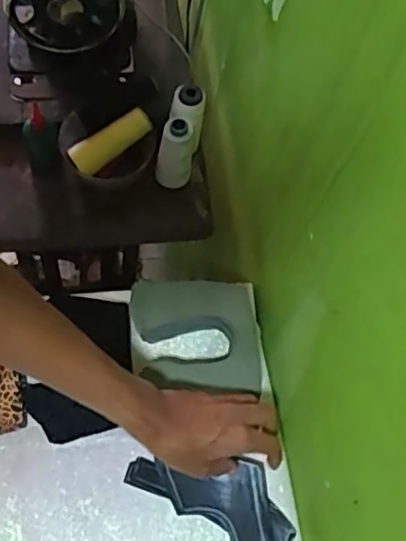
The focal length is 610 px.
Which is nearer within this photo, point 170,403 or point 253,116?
point 170,403

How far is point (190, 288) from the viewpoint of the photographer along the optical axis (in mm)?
686

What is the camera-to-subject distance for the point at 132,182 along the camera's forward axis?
30.98 inches

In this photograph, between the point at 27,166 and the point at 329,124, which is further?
the point at 27,166

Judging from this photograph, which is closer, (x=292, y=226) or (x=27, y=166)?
(x=292, y=226)

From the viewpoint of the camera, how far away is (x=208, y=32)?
91.8 cm

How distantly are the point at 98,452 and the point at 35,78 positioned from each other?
1.646 ft

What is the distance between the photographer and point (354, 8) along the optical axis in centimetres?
51.4

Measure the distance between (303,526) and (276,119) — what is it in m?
0.444

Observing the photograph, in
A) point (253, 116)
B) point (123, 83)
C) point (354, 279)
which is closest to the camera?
point (354, 279)

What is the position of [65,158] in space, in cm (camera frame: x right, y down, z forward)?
(-17.6, -14.4, 76.8)

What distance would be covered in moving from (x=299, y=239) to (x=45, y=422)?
13.05 inches

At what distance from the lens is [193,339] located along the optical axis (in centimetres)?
73.1

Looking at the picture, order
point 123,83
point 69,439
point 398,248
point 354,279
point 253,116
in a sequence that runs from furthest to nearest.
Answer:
point 123,83 > point 253,116 > point 69,439 > point 354,279 > point 398,248

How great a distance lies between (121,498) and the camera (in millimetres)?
658

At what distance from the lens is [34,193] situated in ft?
2.586

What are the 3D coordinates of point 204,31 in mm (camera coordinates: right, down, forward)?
(2, -372, 936)

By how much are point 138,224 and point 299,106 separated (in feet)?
0.859

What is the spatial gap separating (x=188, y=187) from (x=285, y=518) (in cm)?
40.9

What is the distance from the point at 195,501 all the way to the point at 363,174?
38.9cm

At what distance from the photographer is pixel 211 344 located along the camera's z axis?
73.4 cm

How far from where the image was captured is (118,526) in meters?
0.648

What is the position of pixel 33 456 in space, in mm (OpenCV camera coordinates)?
(-184, 200, 666)
